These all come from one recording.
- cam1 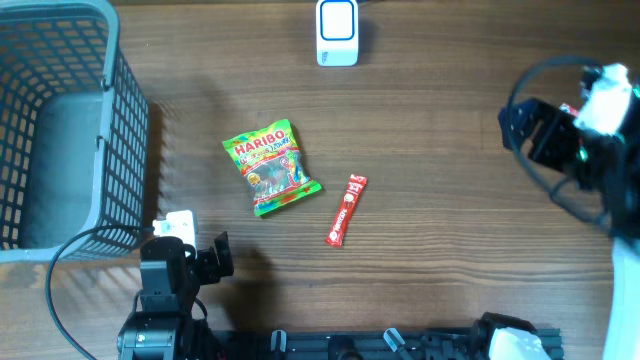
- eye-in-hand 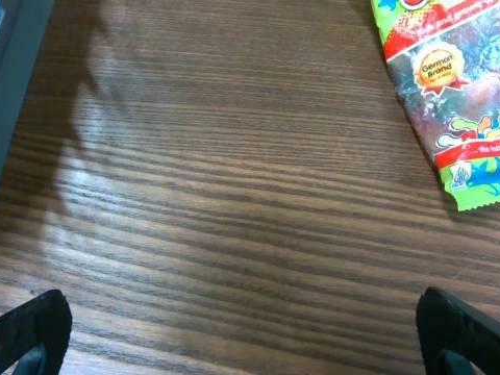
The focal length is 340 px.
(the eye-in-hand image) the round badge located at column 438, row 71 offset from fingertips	10.2 cm to the right; 5.0 cm up; 11.6 cm forward
